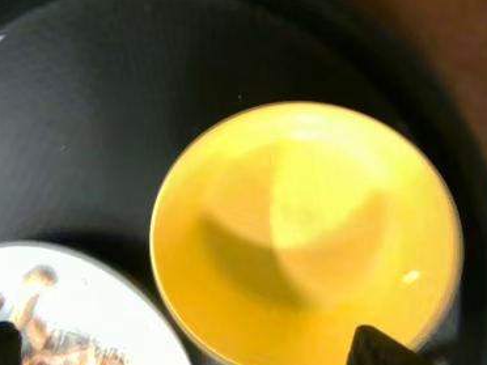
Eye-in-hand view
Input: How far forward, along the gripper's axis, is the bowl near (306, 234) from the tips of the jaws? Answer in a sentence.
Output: Projected onto the approach axis, the distance from the fingertips to the bowl near (306, 234) comes to 0.114 m.
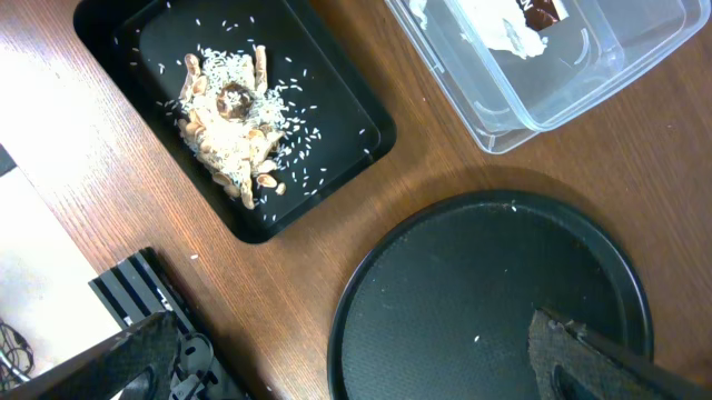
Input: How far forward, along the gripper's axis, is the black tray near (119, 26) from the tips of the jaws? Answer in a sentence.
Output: Projected onto the approach axis, the distance from the fingertips to the black tray near (119, 26) comes to 0.326 m.
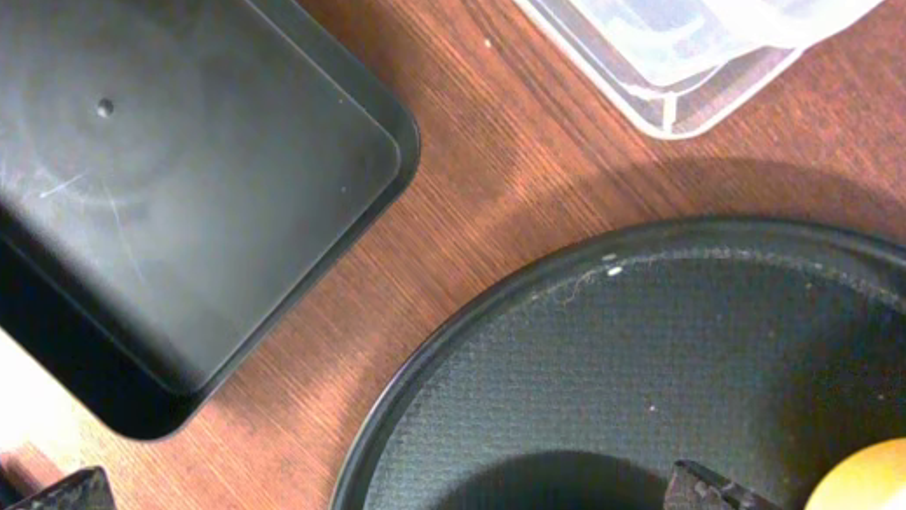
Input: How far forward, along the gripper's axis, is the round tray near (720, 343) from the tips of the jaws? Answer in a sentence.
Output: Projected onto the approach axis, the distance from the fingertips to the round tray near (720, 343) comes to 0.157 m.
